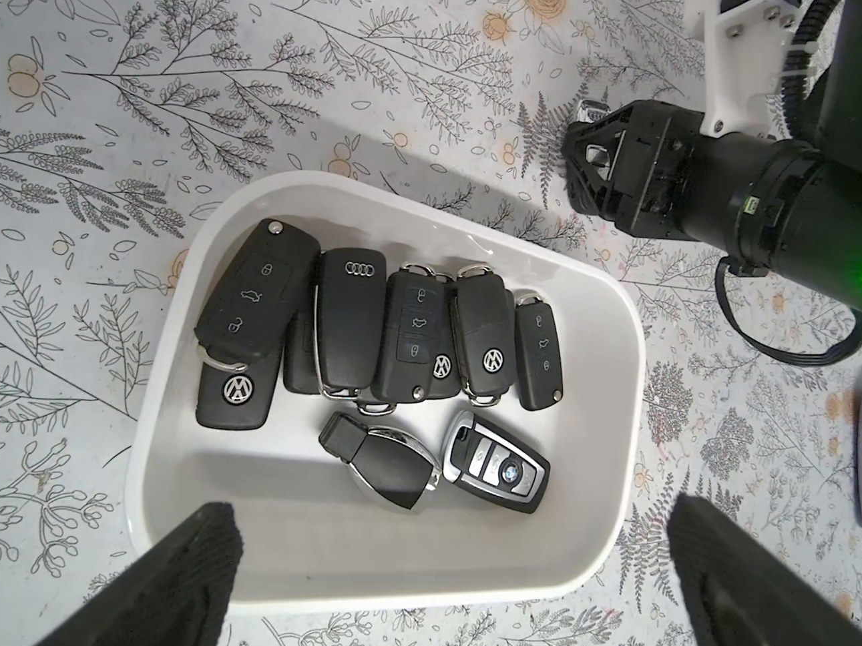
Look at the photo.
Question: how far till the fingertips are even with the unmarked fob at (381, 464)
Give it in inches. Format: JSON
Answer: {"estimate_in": 4.4}

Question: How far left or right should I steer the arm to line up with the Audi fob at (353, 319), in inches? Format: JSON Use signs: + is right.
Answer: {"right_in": -1.8}

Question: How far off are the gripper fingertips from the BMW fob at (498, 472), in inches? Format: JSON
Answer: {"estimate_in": 7.8}

